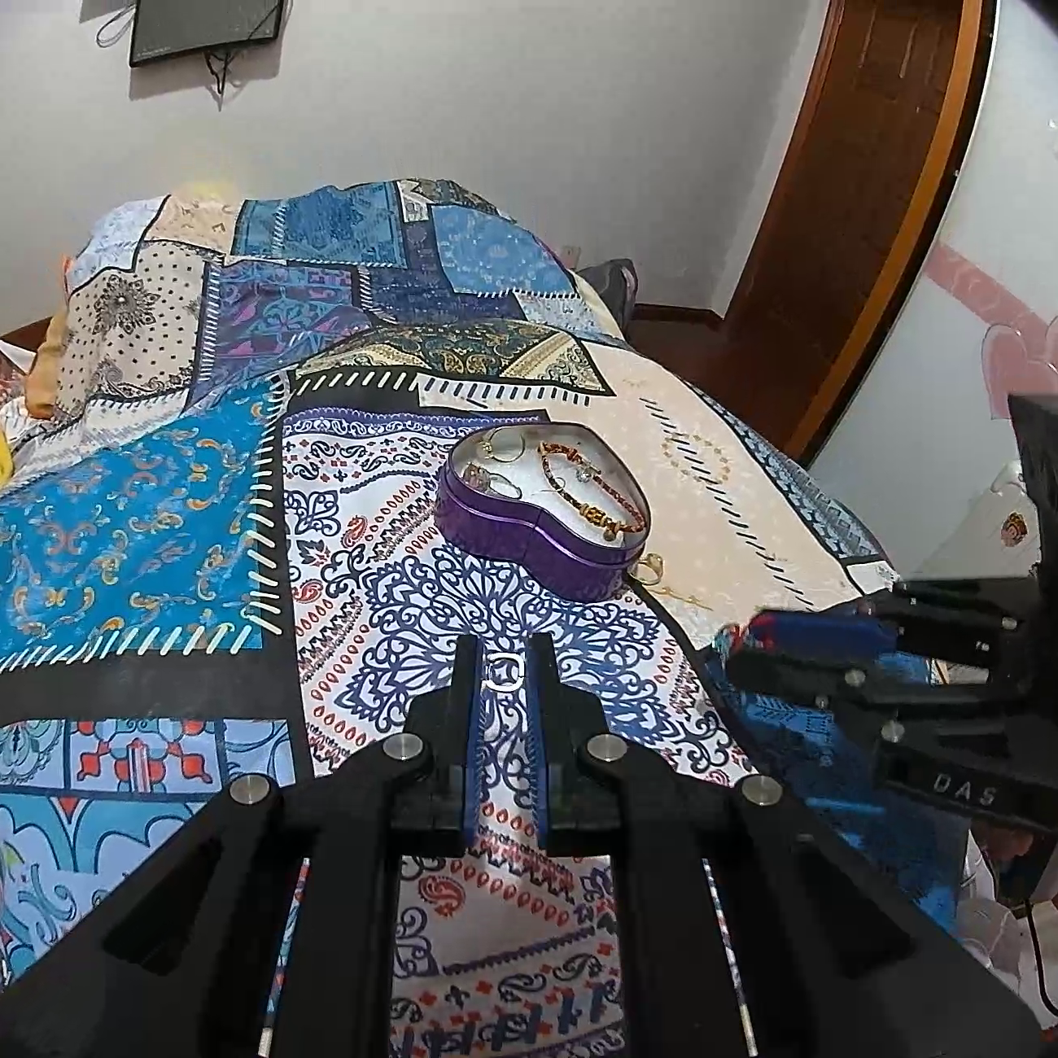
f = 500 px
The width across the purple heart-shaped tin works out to 9.8 centimetres.
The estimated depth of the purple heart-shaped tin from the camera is 22.1 centimetres.
